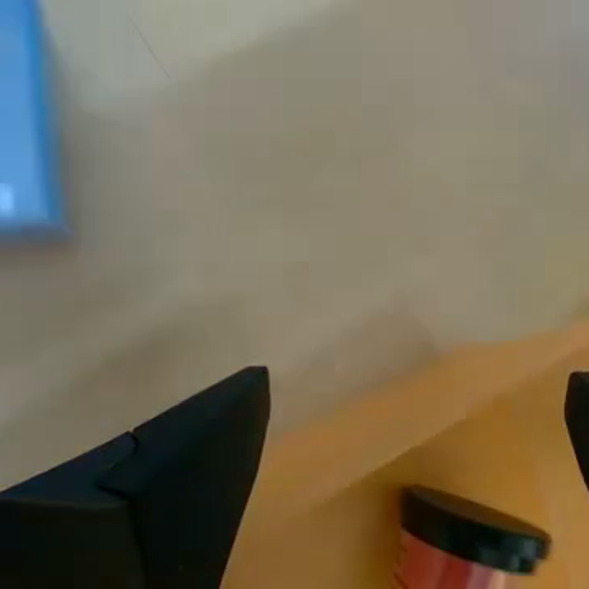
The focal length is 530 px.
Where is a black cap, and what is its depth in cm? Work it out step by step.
Pixel: (468, 548)
Edges: (402, 506), (545, 559)
Size in the image = √((545 - 402)² + (559 - 506)²) = 153 px
Physical size ≈ 4.1 cm
Distance = focal length × physical size / size in the image = 530 × 4.1 / 153 = 14.2 cm
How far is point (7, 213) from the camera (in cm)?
11.4
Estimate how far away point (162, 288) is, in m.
0.149
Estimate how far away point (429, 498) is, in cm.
15.5
